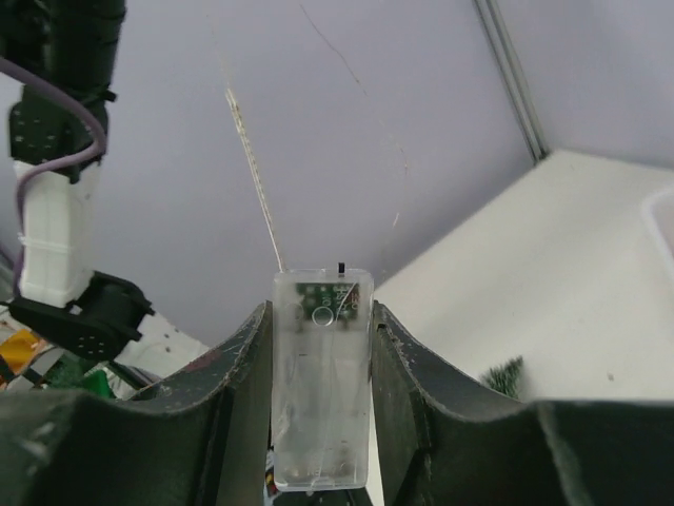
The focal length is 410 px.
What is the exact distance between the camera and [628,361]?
1.652ft

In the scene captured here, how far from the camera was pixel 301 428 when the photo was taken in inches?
5.75

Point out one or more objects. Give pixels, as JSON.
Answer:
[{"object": "clear battery box", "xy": [321, 411]}]

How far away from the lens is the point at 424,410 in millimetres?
65

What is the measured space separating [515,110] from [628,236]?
1.344 feet

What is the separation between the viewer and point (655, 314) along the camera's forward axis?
0.527m

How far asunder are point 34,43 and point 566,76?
2.697 feet

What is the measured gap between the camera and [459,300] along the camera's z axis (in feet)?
2.414

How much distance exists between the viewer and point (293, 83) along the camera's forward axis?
2.502ft

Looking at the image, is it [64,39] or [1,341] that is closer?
[64,39]

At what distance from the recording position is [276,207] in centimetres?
83.9

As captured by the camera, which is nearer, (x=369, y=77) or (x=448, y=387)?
(x=448, y=387)

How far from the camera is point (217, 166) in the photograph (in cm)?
77.4

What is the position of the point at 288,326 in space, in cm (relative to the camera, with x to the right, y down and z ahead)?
(-1.7, 2.4, 14.4)

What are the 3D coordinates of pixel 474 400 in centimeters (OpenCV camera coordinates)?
(2.3, 2.4, 6.9)

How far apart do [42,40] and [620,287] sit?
0.725 meters

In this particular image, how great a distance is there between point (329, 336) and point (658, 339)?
1.776 ft

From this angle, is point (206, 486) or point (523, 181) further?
point (523, 181)
